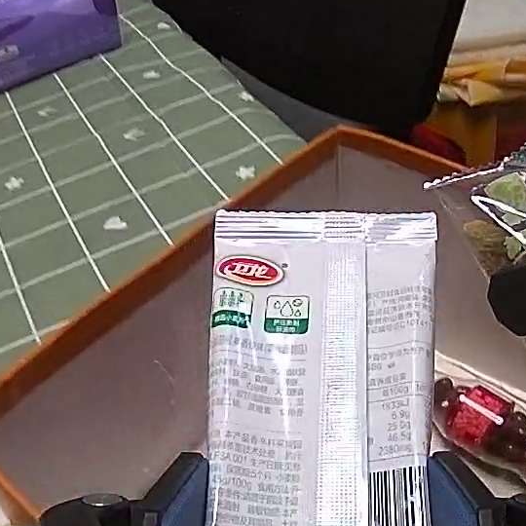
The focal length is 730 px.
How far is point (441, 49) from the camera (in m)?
0.531
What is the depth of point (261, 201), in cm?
29.3
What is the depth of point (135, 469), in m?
0.294
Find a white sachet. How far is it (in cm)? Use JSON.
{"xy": [322, 407], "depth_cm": 15.2}
